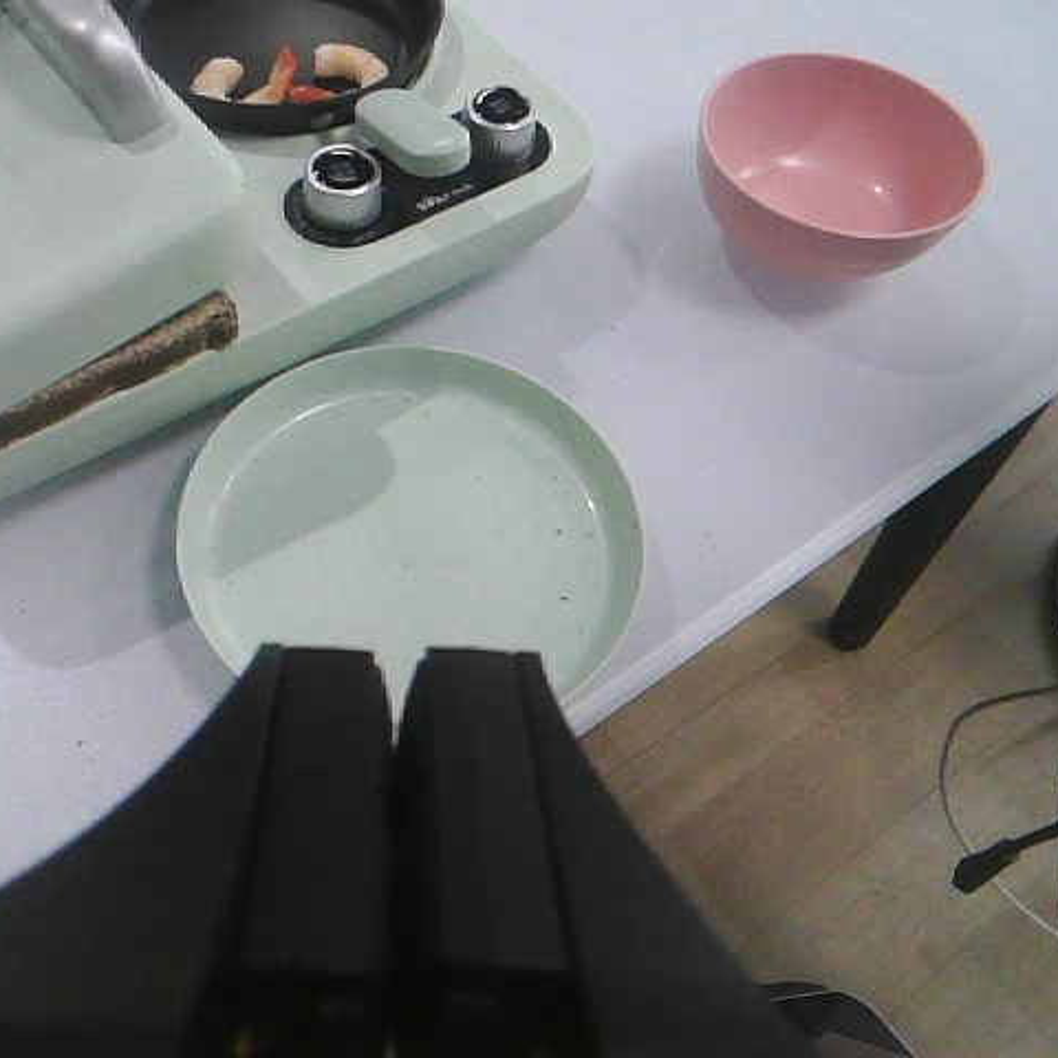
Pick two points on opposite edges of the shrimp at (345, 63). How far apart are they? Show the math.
True size ≈ 3.7 cm
Edges: (316, 57), (388, 72)
Apparent size = √((388 - 316)² + (72 - 57)²) = 74 px
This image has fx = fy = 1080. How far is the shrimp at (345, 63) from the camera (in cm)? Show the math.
Depth = focal length × true size / apparent size = 1080 × 3.7 / 74 = 54.0 cm
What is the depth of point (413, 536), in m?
0.444
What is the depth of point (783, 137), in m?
0.575
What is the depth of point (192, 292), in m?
0.396
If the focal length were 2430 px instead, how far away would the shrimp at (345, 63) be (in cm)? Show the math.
Depth = focal length × true size / apparent size = 2430 × 3.7 / 74 = 121.5 cm
